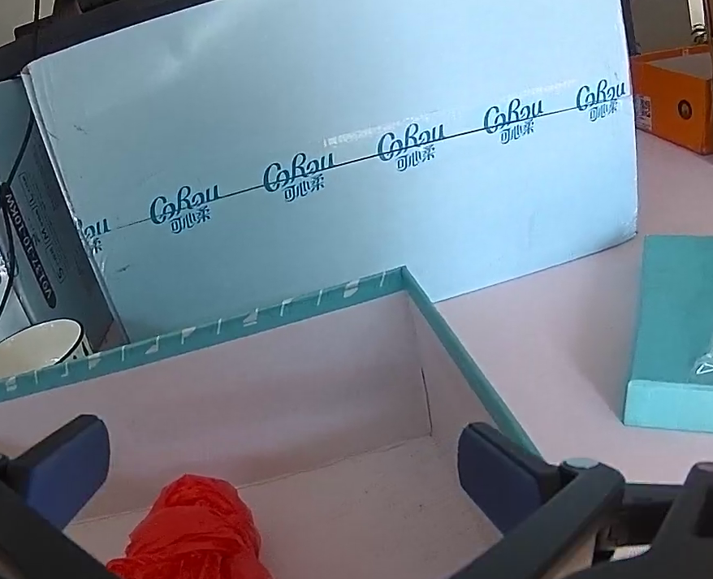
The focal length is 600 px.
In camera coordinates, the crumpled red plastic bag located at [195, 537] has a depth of 25 cm.
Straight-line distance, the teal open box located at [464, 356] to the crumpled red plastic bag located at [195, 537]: 14 cm.
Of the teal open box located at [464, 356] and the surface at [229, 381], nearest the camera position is the teal open box located at [464, 356].
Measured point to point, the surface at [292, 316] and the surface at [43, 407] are 15 cm apart.
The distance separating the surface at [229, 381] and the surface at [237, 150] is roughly 18 cm.
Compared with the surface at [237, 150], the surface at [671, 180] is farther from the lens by 21 cm.
